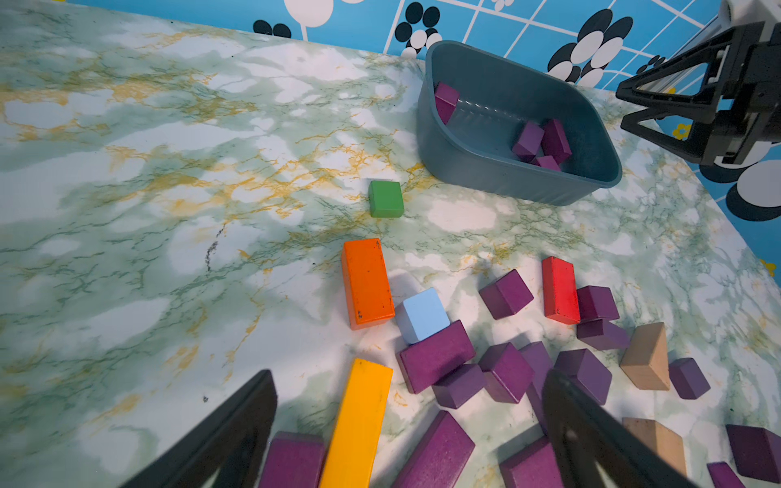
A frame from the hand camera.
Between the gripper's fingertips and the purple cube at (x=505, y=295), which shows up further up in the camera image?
the purple cube at (x=505, y=295)
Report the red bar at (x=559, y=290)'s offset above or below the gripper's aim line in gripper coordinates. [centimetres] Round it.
down by 9 cm
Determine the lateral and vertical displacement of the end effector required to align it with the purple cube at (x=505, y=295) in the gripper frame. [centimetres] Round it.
right by 9 cm, down by 7 cm
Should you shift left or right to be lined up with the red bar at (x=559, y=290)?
right
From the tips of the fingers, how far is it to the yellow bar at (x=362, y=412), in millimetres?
109 mm
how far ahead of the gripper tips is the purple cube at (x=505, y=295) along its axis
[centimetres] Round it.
13 cm
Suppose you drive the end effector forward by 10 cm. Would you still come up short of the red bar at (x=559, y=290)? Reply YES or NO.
YES
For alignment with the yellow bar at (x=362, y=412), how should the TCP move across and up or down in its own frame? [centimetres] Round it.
left by 3 cm, down by 9 cm
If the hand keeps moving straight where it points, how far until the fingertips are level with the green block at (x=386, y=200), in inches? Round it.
7 in
